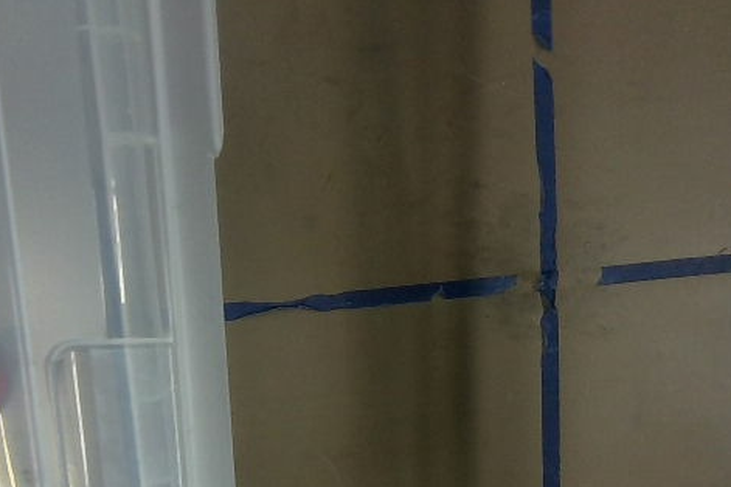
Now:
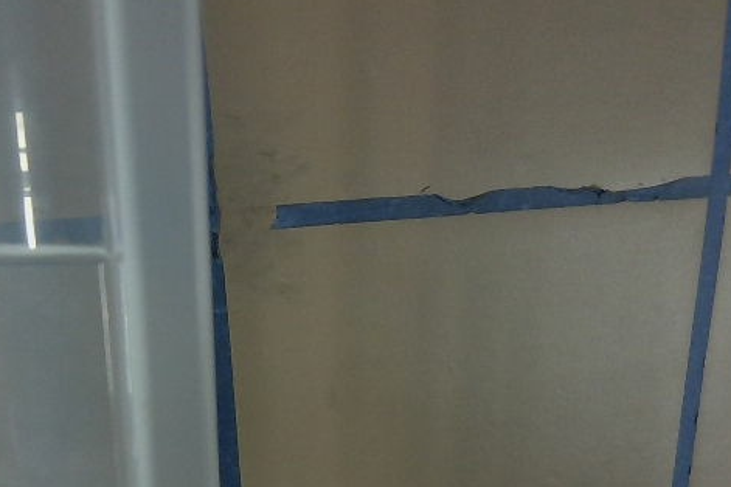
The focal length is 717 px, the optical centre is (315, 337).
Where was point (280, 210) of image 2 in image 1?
[604, 270]
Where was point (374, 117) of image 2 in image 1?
[682, 196]
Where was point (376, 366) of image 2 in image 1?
[676, 395]
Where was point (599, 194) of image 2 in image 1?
out of view
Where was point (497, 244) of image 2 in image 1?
out of view
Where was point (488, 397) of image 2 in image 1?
out of view
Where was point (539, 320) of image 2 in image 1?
out of view
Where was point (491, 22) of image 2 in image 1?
out of view
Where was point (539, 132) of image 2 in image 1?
out of view
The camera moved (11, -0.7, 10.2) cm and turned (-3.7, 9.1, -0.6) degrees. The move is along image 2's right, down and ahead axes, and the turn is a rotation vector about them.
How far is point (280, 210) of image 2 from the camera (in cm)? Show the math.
In image 1: (604, 270)
Lens distortion: small
Without the rotation = (604, 270) rotated by (3.7, -9.1, 0.6) degrees = (481, 230)
Shift in x = 481 - 280 = 201 px
Pixels from centre = 481 - 315 = 166 px
Depth = (focal length · move right - pixels from centre · move ahead) / shift = (717 · 11 - 166 · 10.2) / 201 = (7887 - 1693.2) / 201 = 6193.8 / 201 = 30.8 cm
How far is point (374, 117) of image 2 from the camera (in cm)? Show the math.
In image 1: (682, 196)
Lens distortion: small
Without the rotation = (682, 196) rotated by (3.7, -9.1, 0.6) degrees = (554, 161)
Shift in x = 554 - 374 = 180 px
Pixels from centre = 554 - 315 = 239 px
Depth = (focal length · move right - pixels from centre · move ahead) / shift = (717 · 11 - 239 · 10.2) / 180 = (7887 - 2437.8) / 180 = 5449.2 / 180 = 30.3 cm
